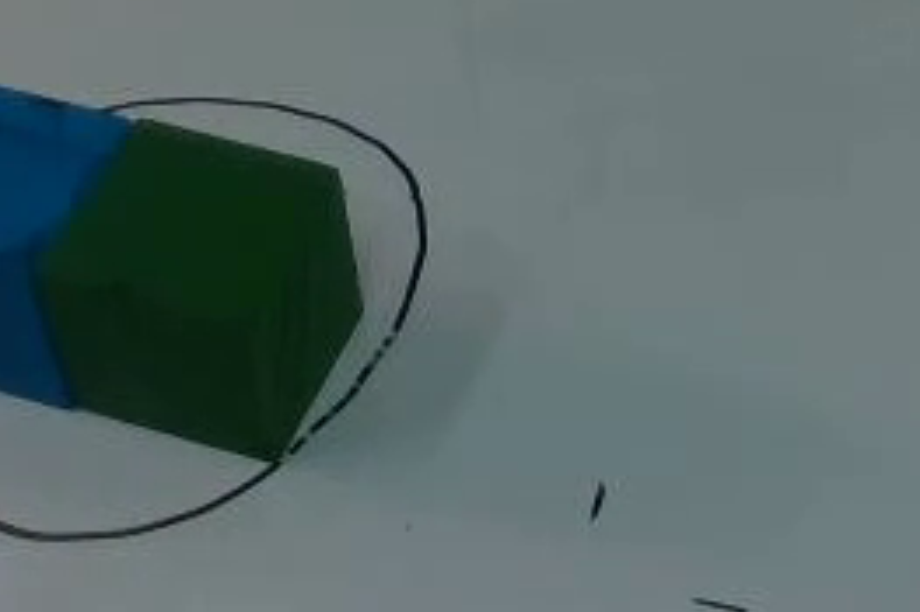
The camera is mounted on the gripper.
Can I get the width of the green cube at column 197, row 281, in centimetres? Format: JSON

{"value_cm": 7.0}

